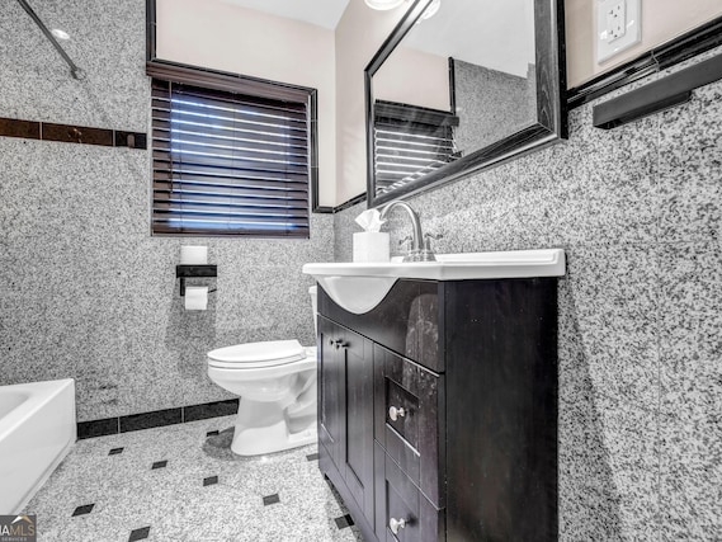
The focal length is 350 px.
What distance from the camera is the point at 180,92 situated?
195cm

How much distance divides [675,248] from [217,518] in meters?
1.49

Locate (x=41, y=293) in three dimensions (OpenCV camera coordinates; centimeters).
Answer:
(-152, 11, 168)

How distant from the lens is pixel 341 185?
219 centimetres

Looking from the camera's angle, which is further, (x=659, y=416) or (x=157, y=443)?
(x=157, y=443)

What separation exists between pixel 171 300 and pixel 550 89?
1.91m

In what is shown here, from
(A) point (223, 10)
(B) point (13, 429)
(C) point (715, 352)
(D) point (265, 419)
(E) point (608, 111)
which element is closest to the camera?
(C) point (715, 352)

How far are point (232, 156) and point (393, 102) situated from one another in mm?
1026

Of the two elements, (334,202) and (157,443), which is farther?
(334,202)

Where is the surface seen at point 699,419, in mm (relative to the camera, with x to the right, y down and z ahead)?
(577, 253, 599)

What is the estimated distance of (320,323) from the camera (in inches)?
55.2

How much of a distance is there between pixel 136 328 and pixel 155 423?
52 cm

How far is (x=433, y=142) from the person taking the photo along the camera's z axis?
4.30 feet

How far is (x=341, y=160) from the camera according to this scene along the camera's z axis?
7.13 feet

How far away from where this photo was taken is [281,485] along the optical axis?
1.38 m

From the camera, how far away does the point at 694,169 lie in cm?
60

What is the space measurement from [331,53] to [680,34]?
2080mm

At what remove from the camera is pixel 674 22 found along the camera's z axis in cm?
61

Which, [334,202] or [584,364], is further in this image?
[334,202]

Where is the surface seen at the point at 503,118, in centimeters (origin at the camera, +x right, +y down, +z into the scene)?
(40, -43, 99)

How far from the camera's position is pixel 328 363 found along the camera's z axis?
1.28 metres

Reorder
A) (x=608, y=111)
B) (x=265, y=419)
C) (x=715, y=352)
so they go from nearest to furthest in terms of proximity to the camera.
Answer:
(x=715, y=352) → (x=608, y=111) → (x=265, y=419)

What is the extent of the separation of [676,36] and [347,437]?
3.94 ft
